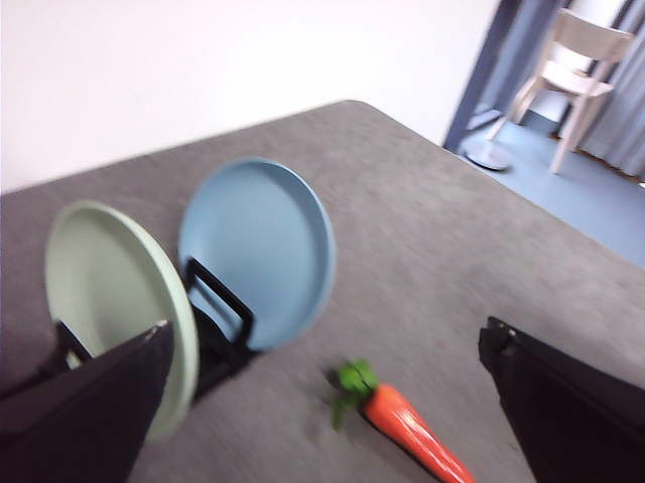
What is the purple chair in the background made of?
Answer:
The chair isn't purple; it's a light wood colour and looks wooden.
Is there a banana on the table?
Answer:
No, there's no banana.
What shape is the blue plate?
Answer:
The blue plate is round.
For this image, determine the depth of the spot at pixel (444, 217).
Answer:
Judging by eye, the spot at pixel (444, 217) is 0.818 metres from the camera.
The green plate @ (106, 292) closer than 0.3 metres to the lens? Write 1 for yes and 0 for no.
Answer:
0
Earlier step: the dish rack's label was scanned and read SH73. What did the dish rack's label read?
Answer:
The dish rack's label read SH73.
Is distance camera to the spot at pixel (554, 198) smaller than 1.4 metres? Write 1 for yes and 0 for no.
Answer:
0
